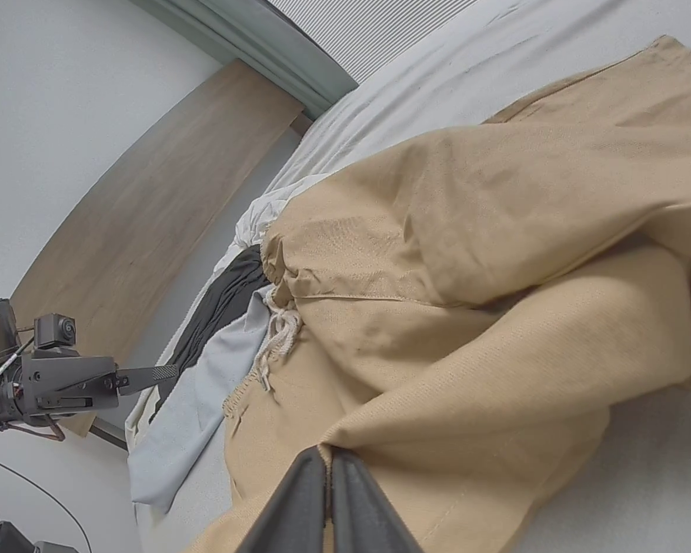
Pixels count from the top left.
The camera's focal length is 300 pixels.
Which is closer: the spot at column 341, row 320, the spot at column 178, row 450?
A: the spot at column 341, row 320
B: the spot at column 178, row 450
A
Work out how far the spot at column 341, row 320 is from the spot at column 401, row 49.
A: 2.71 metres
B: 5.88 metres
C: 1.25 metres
C
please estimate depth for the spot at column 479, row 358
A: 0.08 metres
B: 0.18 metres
A
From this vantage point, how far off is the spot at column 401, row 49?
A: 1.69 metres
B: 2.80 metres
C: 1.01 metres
C
